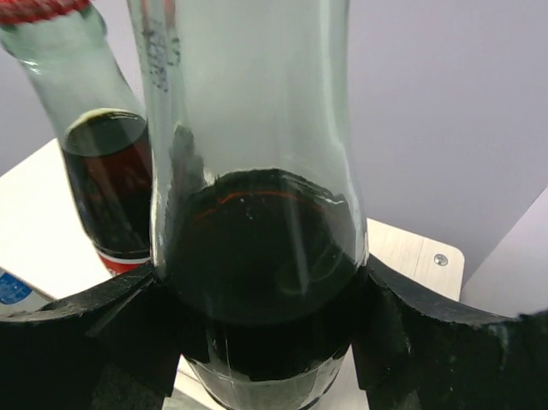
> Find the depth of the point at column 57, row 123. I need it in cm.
11.4 cm
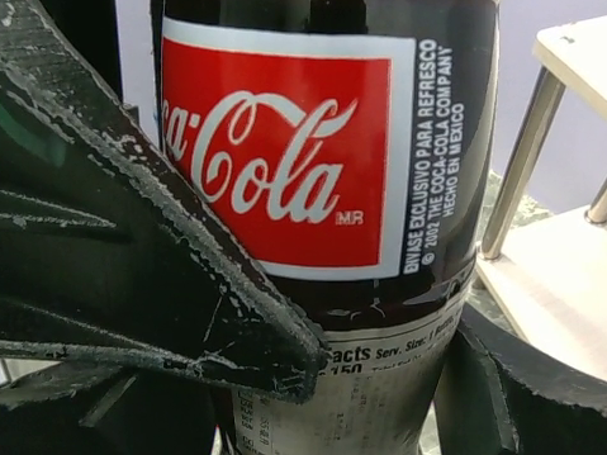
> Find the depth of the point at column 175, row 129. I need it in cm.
7.5 cm
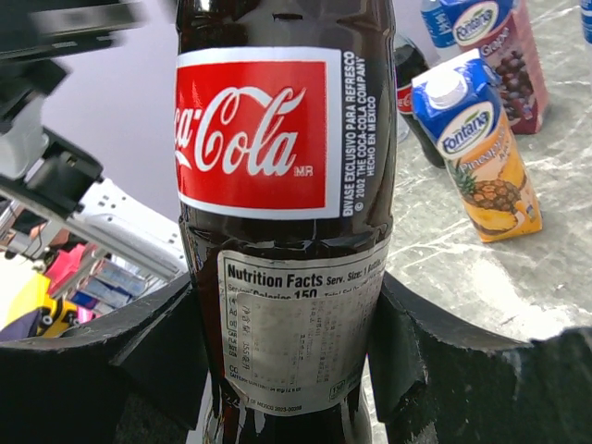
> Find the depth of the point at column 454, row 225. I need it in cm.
51.4 cm
